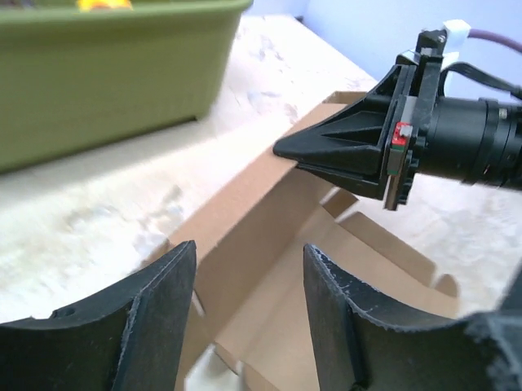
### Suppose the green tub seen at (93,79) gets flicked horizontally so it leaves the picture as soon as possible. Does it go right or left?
Left.

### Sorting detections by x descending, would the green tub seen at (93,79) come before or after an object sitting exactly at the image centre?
After.

